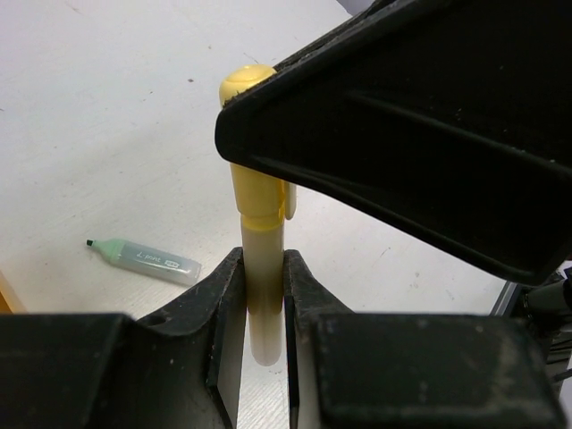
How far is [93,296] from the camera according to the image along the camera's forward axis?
0.986 feet

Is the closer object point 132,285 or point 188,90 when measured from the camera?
point 132,285

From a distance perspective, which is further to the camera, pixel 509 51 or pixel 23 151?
pixel 23 151

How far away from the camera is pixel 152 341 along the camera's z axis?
43 mm

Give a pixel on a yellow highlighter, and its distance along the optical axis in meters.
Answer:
(260,223), 0.107 meters

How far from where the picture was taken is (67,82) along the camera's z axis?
380mm

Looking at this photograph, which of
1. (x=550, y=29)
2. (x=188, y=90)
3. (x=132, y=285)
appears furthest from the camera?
(x=188, y=90)

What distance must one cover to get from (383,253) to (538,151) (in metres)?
0.384

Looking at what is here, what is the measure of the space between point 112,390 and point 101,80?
0.440 metres

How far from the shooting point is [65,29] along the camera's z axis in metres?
0.409

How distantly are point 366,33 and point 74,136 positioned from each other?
372 millimetres

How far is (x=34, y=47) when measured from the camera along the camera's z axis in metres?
0.383

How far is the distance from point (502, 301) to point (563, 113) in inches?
19.67

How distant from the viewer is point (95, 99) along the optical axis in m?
0.383

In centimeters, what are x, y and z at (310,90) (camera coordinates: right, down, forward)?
(0.7, -2.7, 7.4)

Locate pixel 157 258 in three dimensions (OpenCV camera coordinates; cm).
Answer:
(-11.1, 3.7, 32.1)

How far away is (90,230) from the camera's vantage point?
32.3cm

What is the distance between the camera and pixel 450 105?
6.7cm
